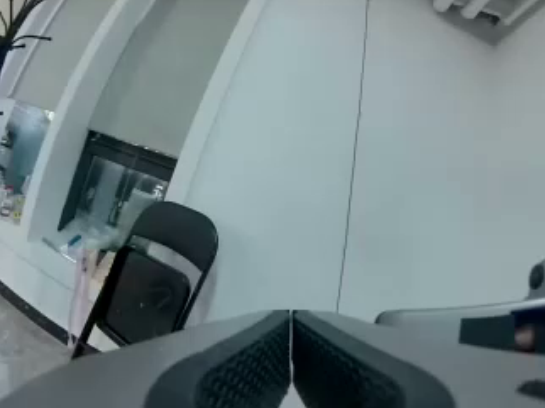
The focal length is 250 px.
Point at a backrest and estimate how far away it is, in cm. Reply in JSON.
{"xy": [170, 224], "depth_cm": 103.6}
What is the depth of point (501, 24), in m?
1.343
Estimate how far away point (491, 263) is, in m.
1.142
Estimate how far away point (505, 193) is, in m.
1.195
